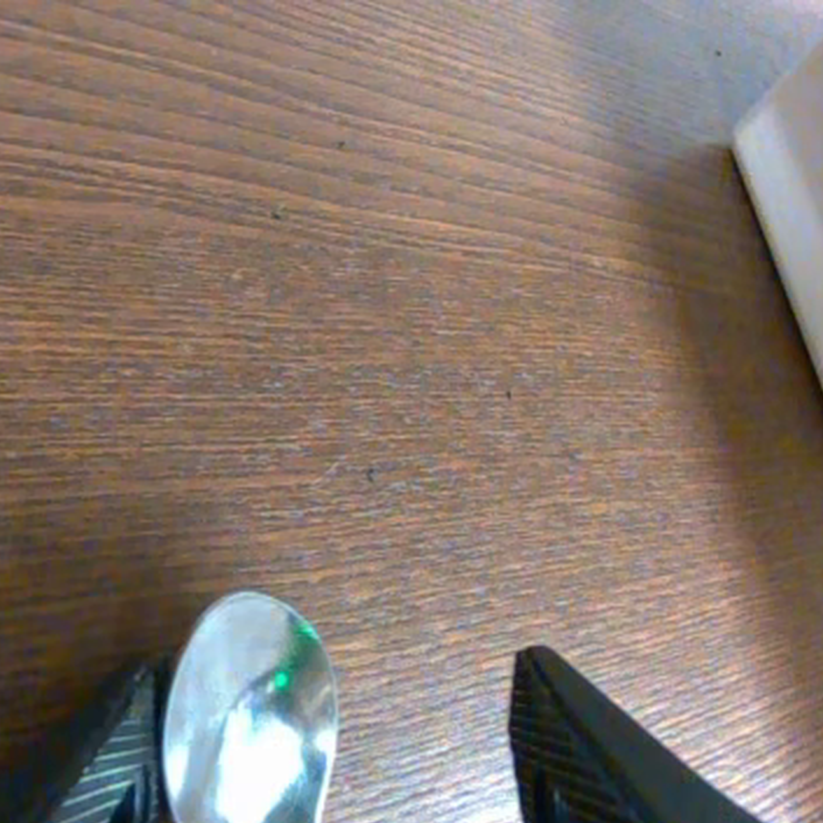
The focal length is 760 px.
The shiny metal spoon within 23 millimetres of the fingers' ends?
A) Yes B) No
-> A
